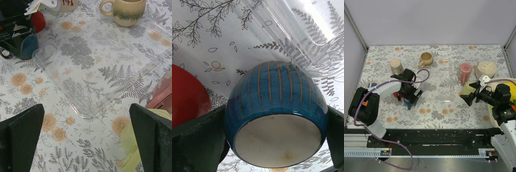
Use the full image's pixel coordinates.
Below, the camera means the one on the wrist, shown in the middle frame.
What's the distance between the gripper's fingertips and the blue mug @ 277,93, in millimetres? Answer in JSON.
=> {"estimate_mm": 49}
